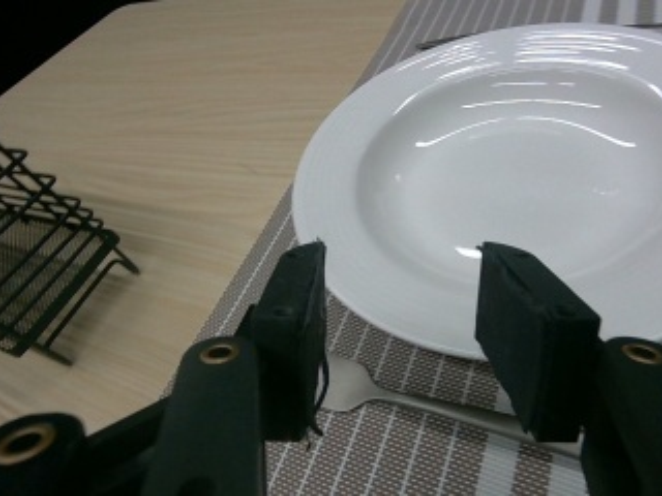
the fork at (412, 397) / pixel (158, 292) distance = 17 cm
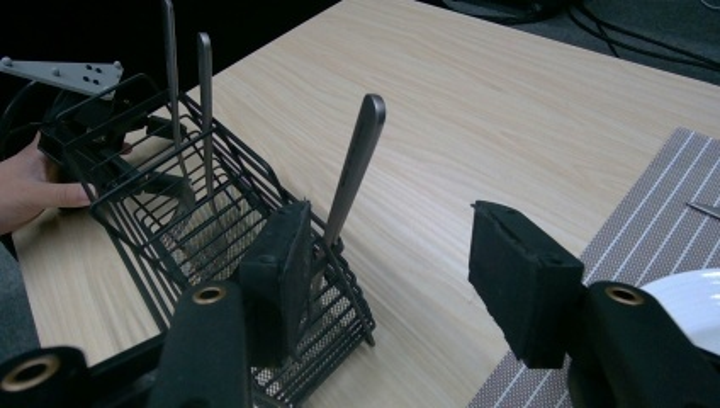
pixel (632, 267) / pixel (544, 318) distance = 25 cm
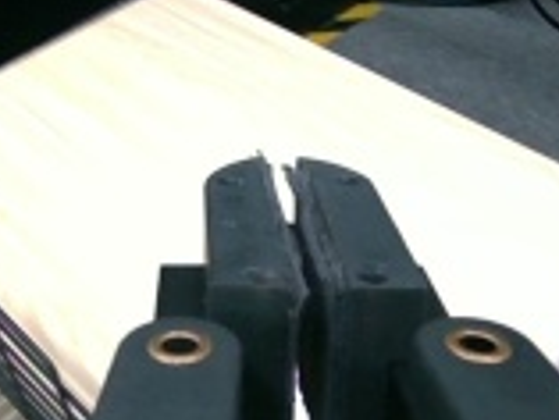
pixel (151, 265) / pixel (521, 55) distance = 142 cm
